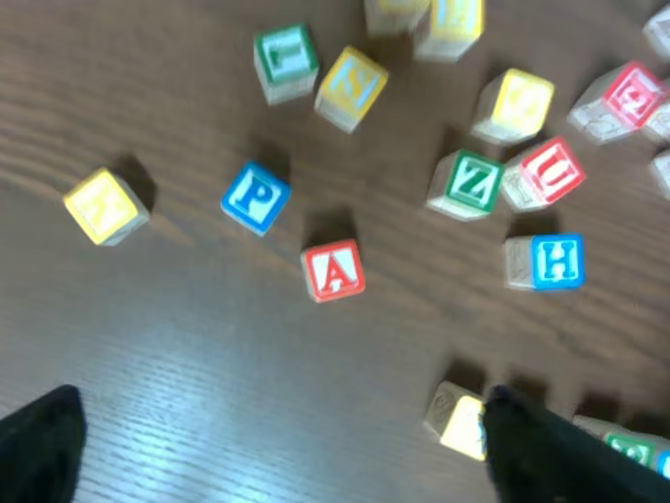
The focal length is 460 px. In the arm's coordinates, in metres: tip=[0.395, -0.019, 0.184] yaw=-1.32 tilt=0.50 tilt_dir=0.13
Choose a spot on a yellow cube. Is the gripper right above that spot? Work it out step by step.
Yellow cube: pixel (103, 206)
Where the gripper would land: (256, 318)
Gap right in the image ~ -0.086 m
Gap up in the image ~ 0.063 m
Image right, in the arm's axes = (cos(yaw), sin(yaw)) = (cos(-1.32), sin(-1.32)) = (0.248, -0.969)
Image up, in the arm's axes = (-sin(yaw), cos(yaw)) = (0.969, 0.248)
Move = gap right * image right + gap up * image up = -0.086 * (0.248, -0.969) + 0.063 * (0.969, 0.248) = (0.040, 0.099) m
Target = tip + move = (0.395, -0.019) + (0.040, 0.099) = (0.435, 0.080) m
Distance to move = sqrt(0.040**2 + 0.099**2) = 0.107 m
Lined up (within 0.02 m)? 0.107 >= 0.02, so no
